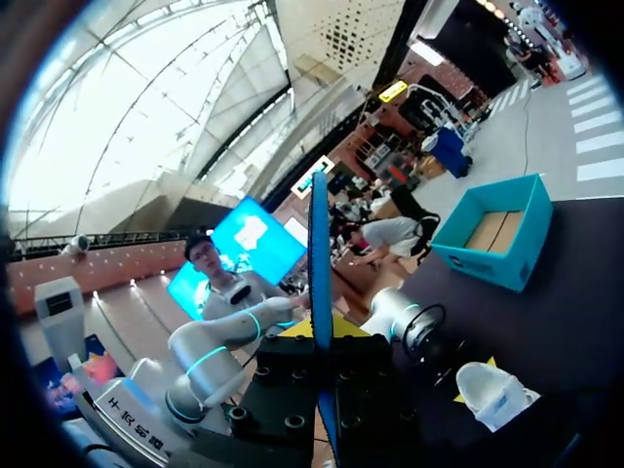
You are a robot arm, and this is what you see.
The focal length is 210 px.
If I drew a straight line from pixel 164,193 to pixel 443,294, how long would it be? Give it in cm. ~579.5 cm
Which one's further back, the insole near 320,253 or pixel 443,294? The farther one is pixel 443,294.
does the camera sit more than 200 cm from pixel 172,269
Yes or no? Yes.
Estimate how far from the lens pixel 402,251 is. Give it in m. Depth: 1.943 m.
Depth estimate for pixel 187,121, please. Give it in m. I'd say 3.278 m.
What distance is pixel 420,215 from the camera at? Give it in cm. Pixel 420,215 sits about 193.5 cm away.
